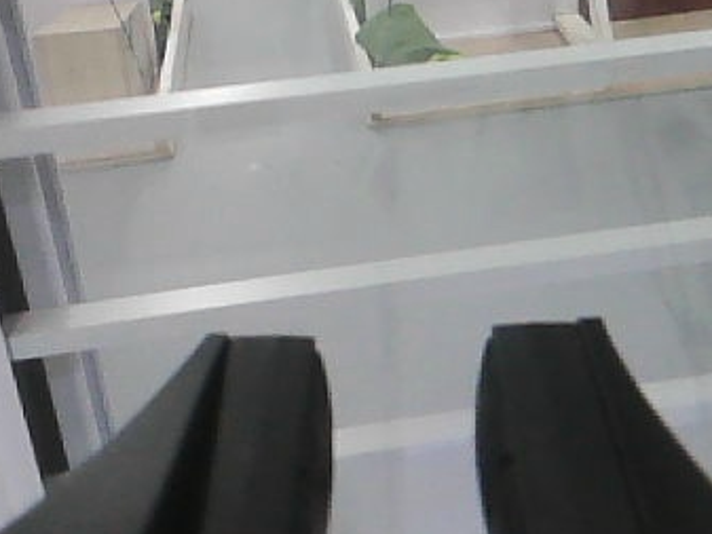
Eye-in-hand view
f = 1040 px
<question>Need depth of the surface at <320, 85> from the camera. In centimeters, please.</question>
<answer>34.1</answer>
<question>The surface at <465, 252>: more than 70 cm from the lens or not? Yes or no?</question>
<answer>No.</answer>
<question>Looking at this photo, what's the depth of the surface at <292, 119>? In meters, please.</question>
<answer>0.343</answer>
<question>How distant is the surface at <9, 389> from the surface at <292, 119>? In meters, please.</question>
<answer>0.120</answer>
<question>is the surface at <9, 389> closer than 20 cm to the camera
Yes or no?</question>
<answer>No.</answer>
